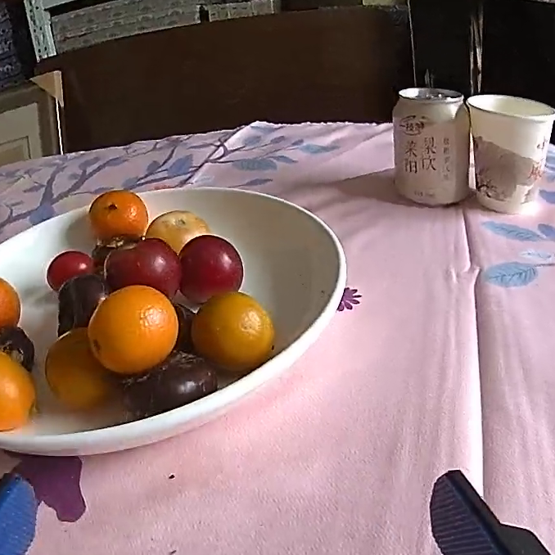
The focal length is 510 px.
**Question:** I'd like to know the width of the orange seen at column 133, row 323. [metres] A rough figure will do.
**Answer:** 0.04

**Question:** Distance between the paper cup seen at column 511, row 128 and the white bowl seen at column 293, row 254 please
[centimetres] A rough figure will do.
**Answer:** 19

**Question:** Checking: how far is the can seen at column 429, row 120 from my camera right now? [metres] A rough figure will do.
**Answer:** 0.34

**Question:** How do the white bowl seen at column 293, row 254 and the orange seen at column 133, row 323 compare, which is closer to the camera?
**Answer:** orange

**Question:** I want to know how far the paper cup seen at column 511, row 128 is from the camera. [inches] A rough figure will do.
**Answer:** 12

